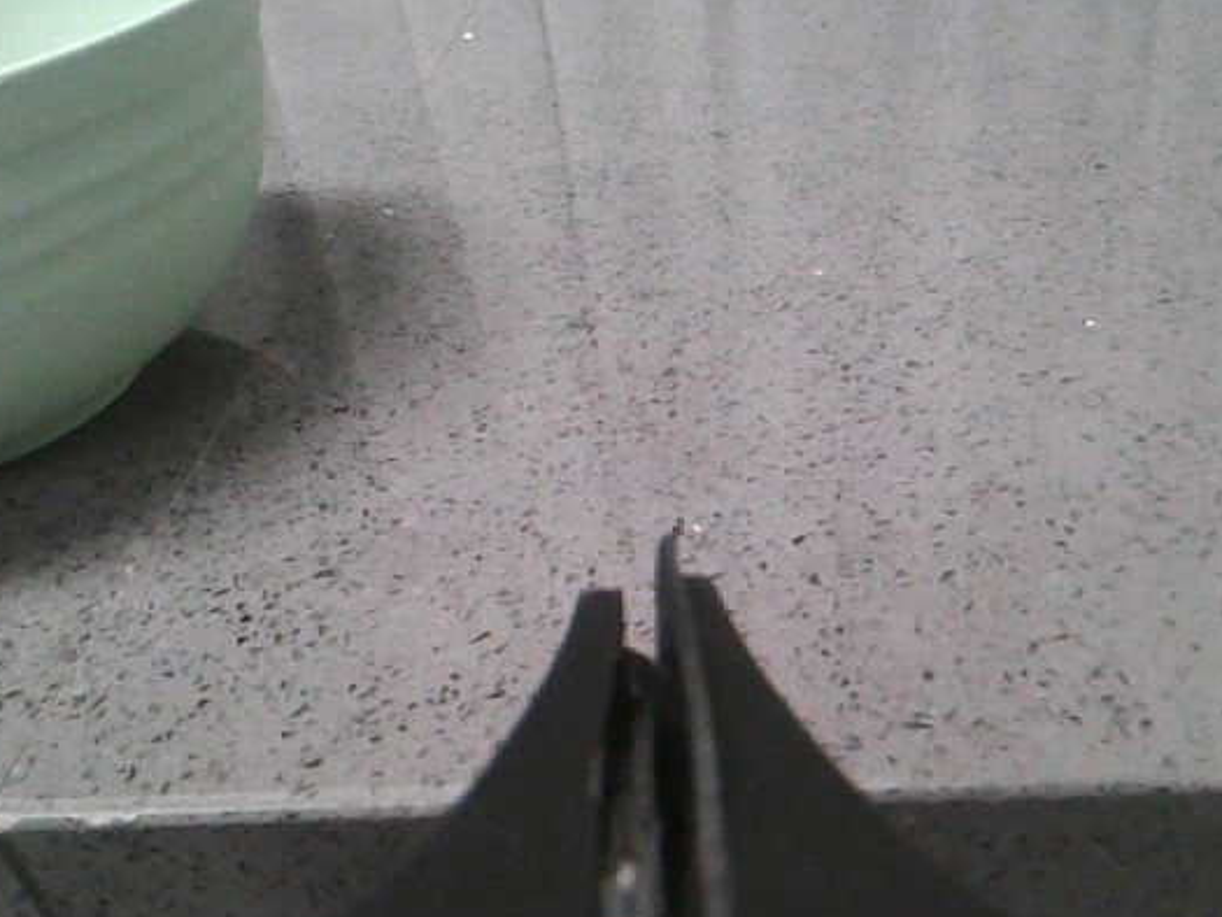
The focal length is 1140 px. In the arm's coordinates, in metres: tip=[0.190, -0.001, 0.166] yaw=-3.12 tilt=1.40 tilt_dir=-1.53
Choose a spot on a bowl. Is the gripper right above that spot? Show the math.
Bowl: at (80, 59)
Where the gripper would land: below the image
Offset right in the image: about -0.096 m
Offset up in the image: about 0.119 m
Image right, in the arm's axes = (cos(yaw), sin(yaw)) = (cos(-3.12), sin(-3.12)) = (-1.000, -0.022)
Image up, in the arm's axes = (-sin(yaw), cos(yaw)) = (0.022, -1.000)
Move = offset right * image right + offset up * image up = -0.096 * (-1.000, -0.022) + 0.119 * (0.022, -1.000) = (0.099, -0.117) m
New position = tip + move = (0.190, -0.001) + (0.099, -0.117) = (0.289, -0.118) m
Length of the move = sqrt(0.099^2 + (-0.117)^2) = 0.153 m
Lined up (within 0.02 m)? 0.153 >= 0.02, so no
